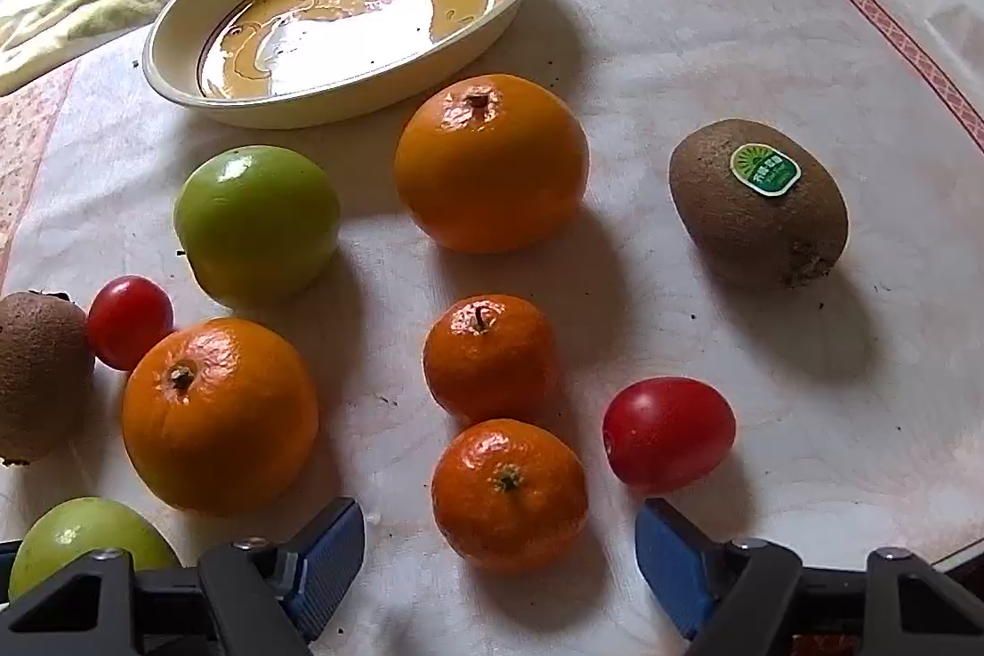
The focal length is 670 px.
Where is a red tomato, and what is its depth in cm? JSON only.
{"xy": [670, 431], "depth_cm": 16.4}
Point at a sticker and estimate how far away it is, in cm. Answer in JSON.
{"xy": [759, 166], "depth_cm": 18.2}
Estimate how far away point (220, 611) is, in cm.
7.3
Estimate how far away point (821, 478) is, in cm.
17.3
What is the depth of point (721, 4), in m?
0.283
